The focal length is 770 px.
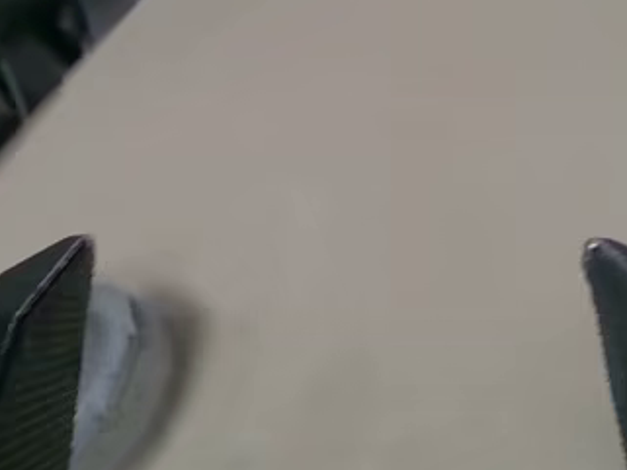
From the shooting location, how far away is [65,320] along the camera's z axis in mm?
91

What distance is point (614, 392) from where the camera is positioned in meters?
0.10

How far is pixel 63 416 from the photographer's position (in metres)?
0.09

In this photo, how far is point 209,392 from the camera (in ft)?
0.99
